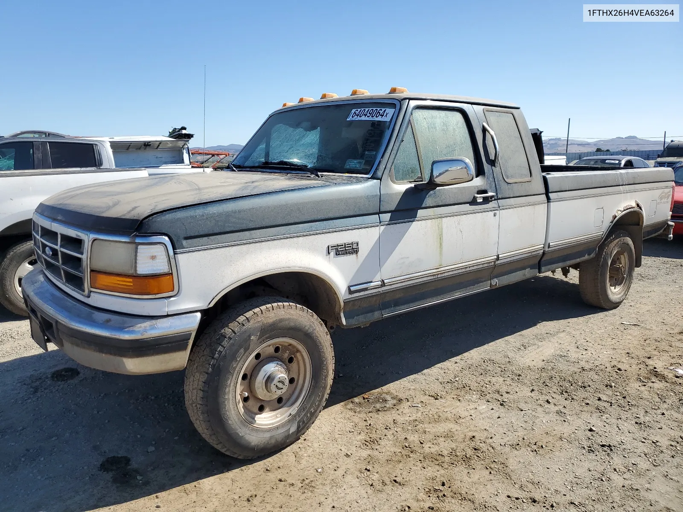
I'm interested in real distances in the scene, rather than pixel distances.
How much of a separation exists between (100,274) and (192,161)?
13961mm

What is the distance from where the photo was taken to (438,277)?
13.1 ft

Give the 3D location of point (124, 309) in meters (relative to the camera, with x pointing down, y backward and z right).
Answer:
(0.27, -2.72, -1.12)

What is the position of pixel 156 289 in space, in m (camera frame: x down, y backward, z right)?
(0.17, -2.67, -0.94)

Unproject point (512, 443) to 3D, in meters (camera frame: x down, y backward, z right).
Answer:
(1.19, -3.36, 1.09)

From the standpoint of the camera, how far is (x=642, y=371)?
175 inches

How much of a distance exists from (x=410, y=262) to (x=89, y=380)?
8.79ft

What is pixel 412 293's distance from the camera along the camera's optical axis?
3.90m

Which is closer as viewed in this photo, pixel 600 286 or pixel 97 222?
pixel 97 222

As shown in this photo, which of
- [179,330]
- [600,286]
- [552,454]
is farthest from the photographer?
[600,286]

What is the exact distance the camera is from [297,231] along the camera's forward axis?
3.12m

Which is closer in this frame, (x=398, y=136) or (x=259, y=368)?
(x=259, y=368)

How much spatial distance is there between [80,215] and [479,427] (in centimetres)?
282

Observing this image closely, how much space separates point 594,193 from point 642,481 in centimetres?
317

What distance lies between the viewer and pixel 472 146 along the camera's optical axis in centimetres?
436

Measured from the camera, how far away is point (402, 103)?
387 centimetres

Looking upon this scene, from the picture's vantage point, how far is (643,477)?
9.86ft

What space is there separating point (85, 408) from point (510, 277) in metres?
3.58

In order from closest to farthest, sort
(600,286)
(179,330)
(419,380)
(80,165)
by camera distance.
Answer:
(179,330), (419,380), (600,286), (80,165)

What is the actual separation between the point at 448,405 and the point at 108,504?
2.30 m

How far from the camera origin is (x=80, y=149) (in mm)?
7062

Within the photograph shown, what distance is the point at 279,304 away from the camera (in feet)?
10.2

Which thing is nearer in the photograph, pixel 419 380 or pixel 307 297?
pixel 307 297
